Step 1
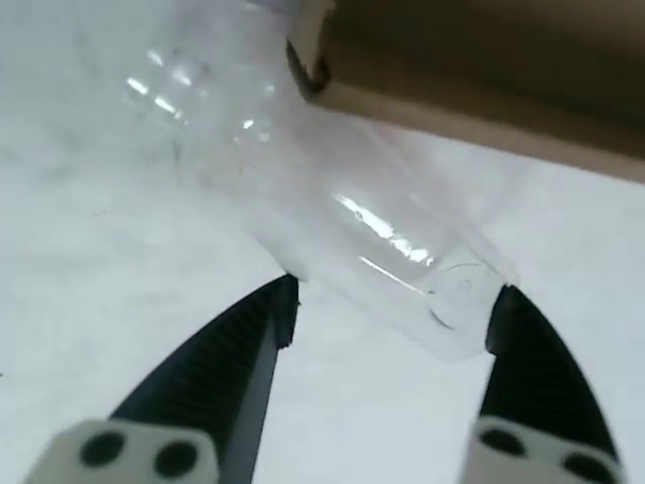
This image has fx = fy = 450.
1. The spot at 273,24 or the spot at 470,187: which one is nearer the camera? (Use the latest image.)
the spot at 273,24
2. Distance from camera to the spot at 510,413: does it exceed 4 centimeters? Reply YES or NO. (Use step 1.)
YES
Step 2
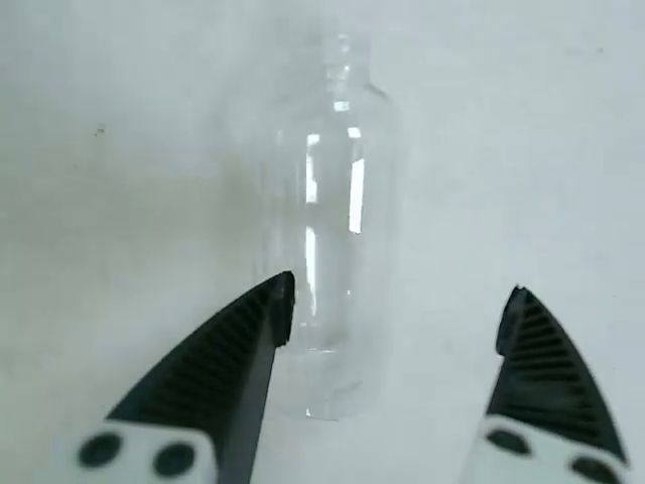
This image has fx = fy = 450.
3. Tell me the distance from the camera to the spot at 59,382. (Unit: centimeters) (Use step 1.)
17.1 centimeters
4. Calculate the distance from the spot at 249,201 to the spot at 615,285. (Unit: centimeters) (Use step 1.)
16.0 centimeters
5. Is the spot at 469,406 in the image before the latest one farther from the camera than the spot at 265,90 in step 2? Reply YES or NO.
YES
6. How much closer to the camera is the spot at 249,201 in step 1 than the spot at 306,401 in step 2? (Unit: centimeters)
2.8 centimeters
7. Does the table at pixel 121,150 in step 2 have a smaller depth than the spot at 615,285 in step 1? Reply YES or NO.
YES
